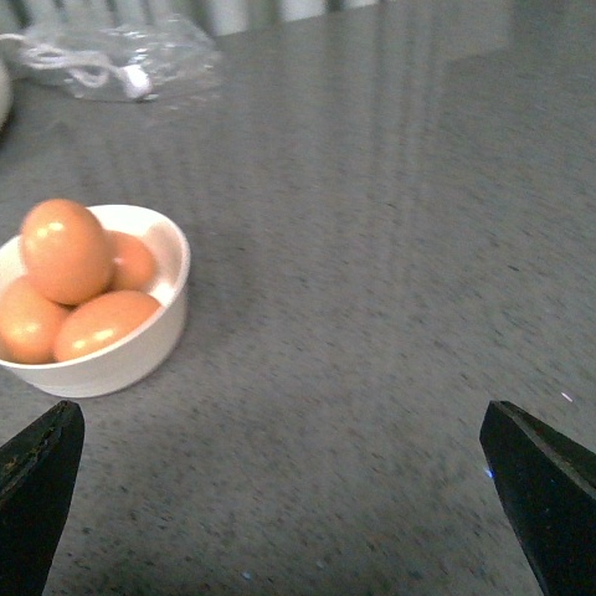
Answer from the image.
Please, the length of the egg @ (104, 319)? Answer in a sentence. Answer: The actual length of the egg @ (104, 319) is close to 51 mm.
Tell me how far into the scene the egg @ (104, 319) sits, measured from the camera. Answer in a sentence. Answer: The distance from the camera to the egg @ (104, 319) is 233 mm.
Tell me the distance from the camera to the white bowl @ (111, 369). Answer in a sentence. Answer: Along the camera's viewing axis, the white bowl @ (111, 369) is 229 mm out.
